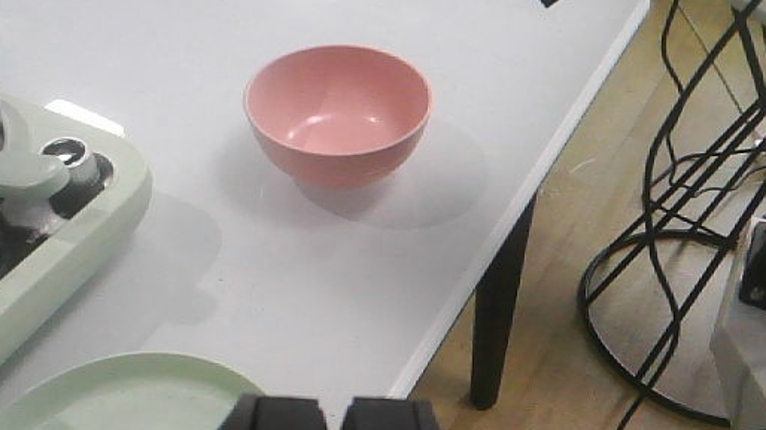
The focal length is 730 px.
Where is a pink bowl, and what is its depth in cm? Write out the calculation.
Position in the image: (337, 115)
Edges: (248, 116), (428, 116)
Size in the image = 428 − 248 = 180 px
Real size ≈ 12.9 cm
Depth = focal length × real size ÷ size in the image = 730 × 12.9 ÷ 180 = 52.3 cm
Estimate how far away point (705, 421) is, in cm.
134.5
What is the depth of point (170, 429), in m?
0.403
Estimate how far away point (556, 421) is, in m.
1.347
